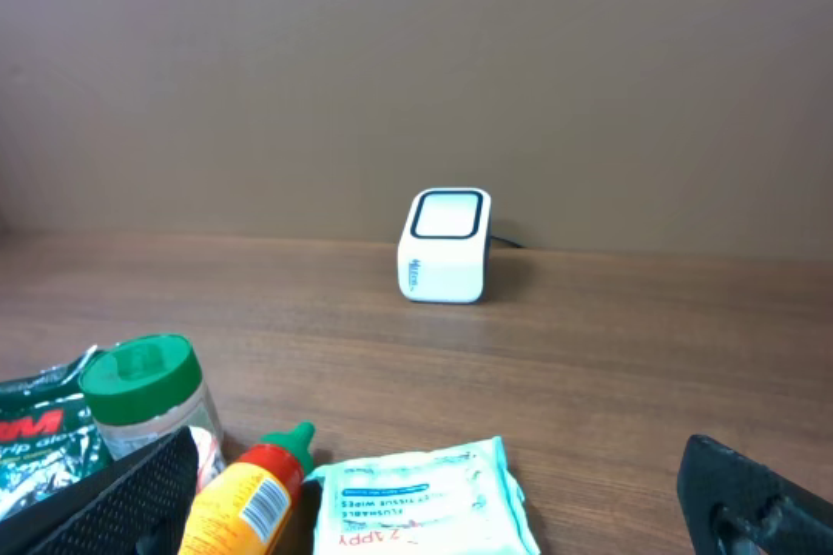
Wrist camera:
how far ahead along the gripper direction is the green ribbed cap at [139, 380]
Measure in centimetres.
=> 17.1 cm.
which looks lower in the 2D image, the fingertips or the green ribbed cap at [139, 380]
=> The fingertips.
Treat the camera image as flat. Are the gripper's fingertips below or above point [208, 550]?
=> Above.
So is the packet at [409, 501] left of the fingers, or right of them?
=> Left.
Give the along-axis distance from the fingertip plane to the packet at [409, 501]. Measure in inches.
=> 5.0 in.
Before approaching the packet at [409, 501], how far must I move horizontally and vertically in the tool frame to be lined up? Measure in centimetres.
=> Left: 1.7 cm; down: 15.6 cm.
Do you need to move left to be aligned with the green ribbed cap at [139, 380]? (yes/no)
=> Yes.
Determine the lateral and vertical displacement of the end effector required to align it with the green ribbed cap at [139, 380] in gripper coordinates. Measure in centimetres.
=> Left: 18.0 cm; down: 10.9 cm.
